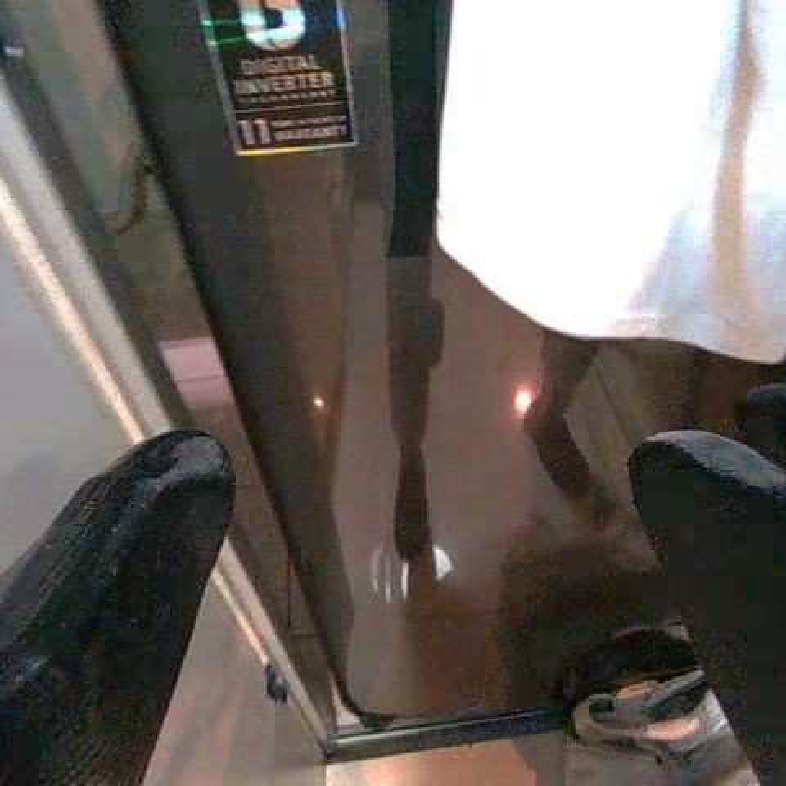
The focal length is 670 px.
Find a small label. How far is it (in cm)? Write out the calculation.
Pixel: (279, 56)
Edge pixels: (218, 79), (345, 66)
Size in the image = sqrt((345 - 218)^2 + (79 - 66)^2) = 128 px
Physical size ≈ 4.6 cm
Depth = focal length * physical size / size in the image = 670 * 4.6 / 128 = 24.1 cm
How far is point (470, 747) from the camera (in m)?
0.808
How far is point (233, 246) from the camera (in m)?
0.294
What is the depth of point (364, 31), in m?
0.227
